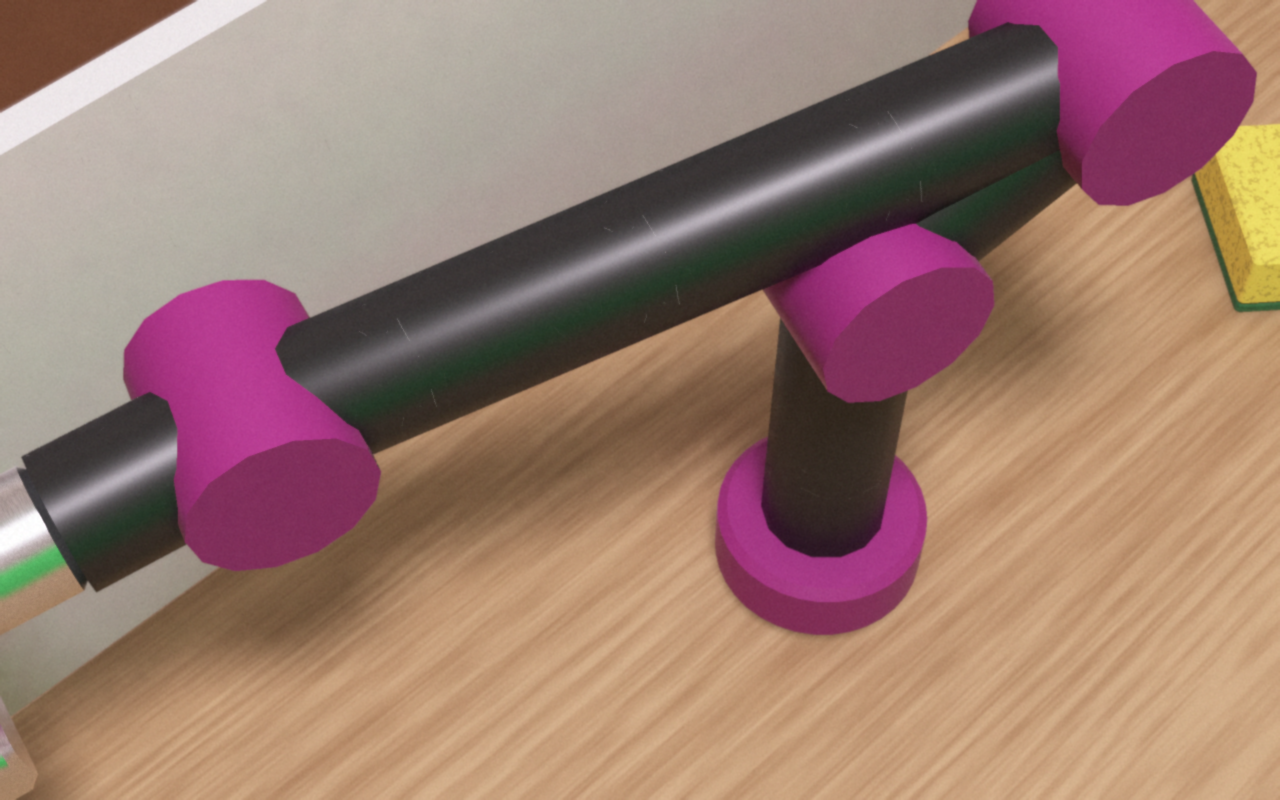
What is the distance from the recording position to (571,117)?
1.056m

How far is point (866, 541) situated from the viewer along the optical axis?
2.604 feet

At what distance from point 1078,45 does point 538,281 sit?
0.191 m

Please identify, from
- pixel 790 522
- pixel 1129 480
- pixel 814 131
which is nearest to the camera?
pixel 814 131

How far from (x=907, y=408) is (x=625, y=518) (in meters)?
0.142

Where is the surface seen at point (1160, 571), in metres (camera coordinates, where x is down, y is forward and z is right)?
(0.074, 0.831, 0.224)

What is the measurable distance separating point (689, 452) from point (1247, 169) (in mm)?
303

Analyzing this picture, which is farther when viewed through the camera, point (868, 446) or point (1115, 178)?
point (868, 446)

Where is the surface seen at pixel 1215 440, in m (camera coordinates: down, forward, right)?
(0.018, 0.872, 0.260)

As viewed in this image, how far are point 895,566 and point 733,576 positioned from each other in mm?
68

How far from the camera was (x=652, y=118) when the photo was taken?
1.117 m

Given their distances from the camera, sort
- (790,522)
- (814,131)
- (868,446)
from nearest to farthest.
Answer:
(814,131) → (868,446) → (790,522)

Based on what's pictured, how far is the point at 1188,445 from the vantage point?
0.871 m

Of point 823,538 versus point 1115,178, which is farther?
point 823,538

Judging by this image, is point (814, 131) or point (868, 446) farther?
point (868, 446)

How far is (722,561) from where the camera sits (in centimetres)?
81.7

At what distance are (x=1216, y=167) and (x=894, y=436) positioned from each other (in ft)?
0.942

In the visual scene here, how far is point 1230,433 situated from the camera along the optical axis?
34.44 inches

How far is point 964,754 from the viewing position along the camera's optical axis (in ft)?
2.558

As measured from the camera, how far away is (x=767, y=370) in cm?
89.5

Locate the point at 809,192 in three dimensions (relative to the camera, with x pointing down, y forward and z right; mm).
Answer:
(-68, 629, 55)

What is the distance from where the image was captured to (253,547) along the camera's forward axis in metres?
0.644

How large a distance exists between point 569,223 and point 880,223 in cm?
10.3
